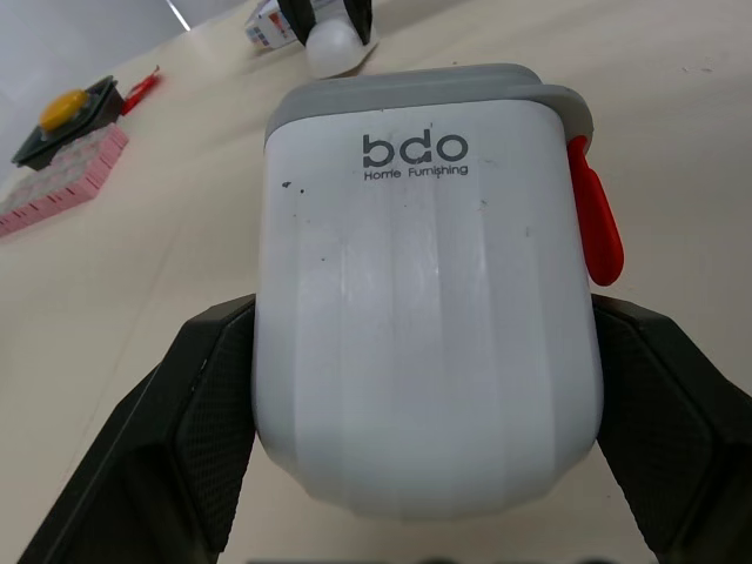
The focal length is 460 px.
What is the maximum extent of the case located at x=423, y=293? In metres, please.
Approximately 0.08m.

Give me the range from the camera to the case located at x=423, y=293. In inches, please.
Approximately 3in.

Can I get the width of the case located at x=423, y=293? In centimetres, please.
Approximately 6cm.

